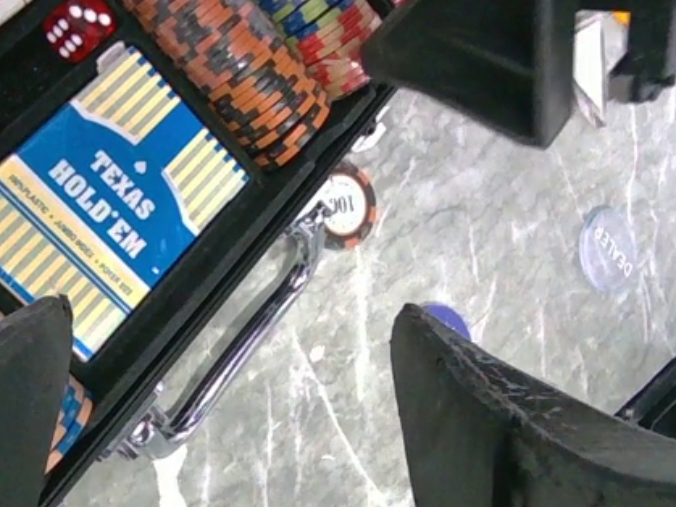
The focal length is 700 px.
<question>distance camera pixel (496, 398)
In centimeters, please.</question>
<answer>9.5</answer>
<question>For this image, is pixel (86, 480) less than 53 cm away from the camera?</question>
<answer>yes</answer>
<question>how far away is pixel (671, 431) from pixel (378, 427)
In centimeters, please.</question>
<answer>23.3</answer>
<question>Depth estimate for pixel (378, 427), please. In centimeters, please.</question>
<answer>33.3</answer>
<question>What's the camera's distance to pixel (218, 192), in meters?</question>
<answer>0.253</answer>
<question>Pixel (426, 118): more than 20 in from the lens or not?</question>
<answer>no</answer>
